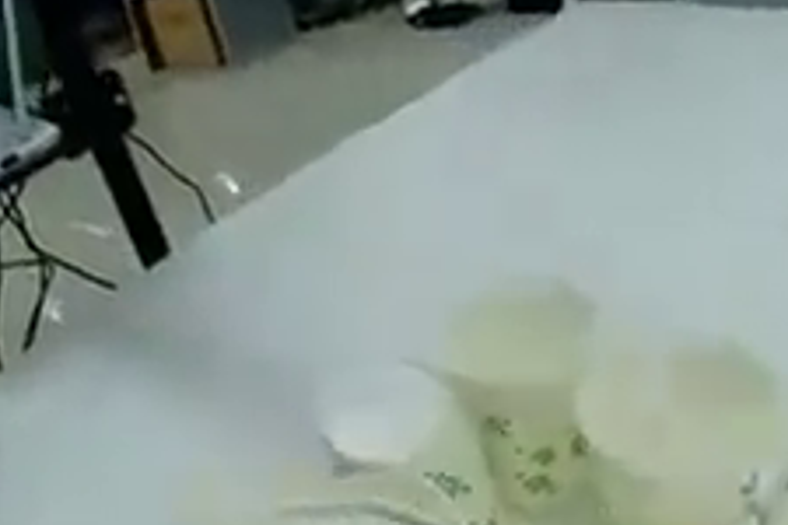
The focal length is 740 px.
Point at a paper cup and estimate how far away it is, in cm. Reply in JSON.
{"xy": [516, 344], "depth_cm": 29.0}
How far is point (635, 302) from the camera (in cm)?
41.8
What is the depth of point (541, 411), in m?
0.273
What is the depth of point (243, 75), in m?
4.525
